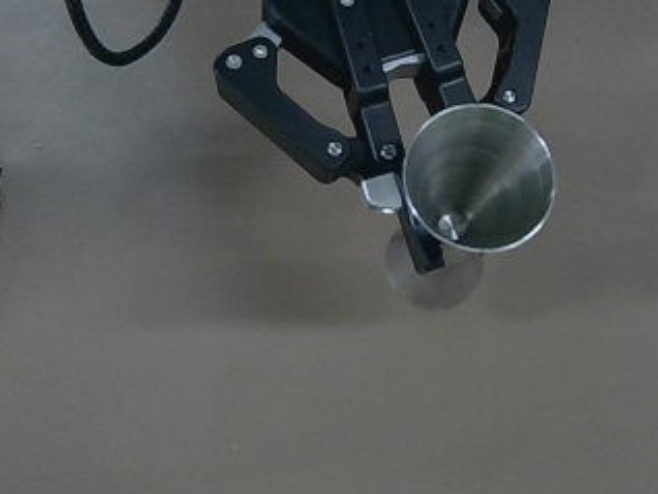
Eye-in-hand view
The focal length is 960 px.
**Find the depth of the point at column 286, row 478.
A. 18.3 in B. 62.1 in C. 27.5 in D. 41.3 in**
A.

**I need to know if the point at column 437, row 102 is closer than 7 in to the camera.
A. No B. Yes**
A.

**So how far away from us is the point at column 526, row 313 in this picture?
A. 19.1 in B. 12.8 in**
A.

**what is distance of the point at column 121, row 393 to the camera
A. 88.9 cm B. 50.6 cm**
B.

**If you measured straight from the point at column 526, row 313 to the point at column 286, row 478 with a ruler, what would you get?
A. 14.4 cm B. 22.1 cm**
A.

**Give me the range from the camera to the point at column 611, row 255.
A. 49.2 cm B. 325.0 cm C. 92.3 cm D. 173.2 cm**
A.

